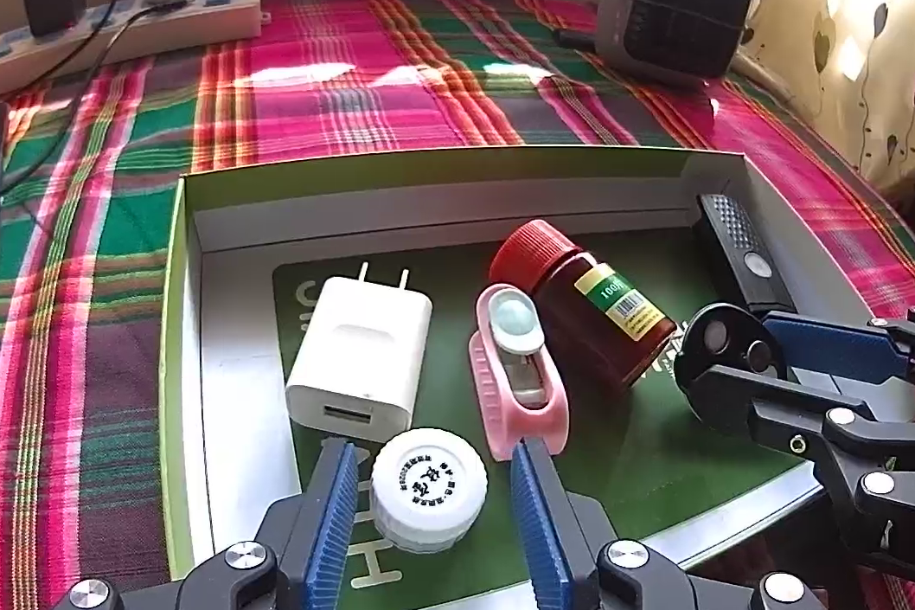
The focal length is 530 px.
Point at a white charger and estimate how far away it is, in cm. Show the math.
Position in the image: (356, 369)
Edge pixels: (303, 338), (421, 362)
Span in the image = sqrt((421 - 303)^2 + (362 - 338)^2) = 120 px
Real span: about 3.1 cm
Distance = focal length * real span / span in the image = 530 * 3.1 / 120 = 13.7 cm
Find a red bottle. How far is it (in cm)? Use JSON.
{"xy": [602, 326], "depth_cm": 14.4}
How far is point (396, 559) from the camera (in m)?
0.122
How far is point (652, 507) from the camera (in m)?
0.138
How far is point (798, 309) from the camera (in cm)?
19.6
